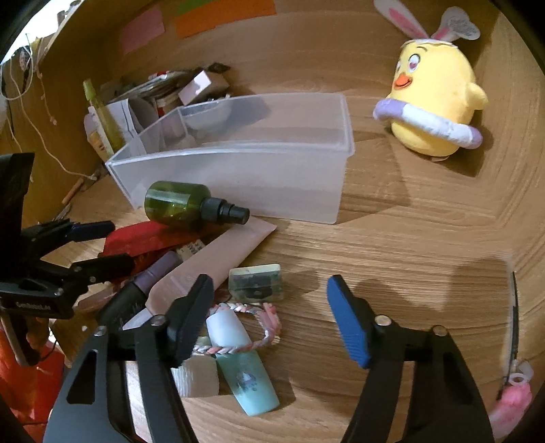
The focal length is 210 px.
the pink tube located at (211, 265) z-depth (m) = 0.149
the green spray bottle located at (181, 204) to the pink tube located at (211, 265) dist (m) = 0.056
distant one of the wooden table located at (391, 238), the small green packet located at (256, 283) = wooden table
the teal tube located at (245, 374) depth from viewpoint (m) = 0.097
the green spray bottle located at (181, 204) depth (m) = 0.159
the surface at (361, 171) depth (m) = 0.223
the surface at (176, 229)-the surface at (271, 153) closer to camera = surface at (271, 153)
